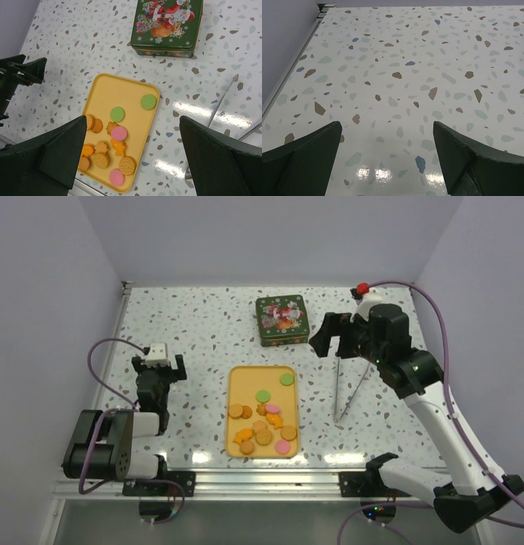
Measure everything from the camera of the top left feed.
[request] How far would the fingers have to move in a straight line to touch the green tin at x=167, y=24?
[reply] 0.345 metres
